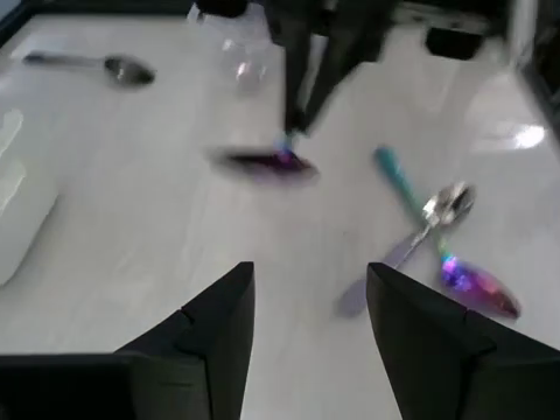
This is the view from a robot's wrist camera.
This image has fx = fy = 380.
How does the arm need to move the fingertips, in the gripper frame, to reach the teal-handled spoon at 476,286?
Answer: Right: 15.0cm, down: 10.3cm and forward: 16.8cm.
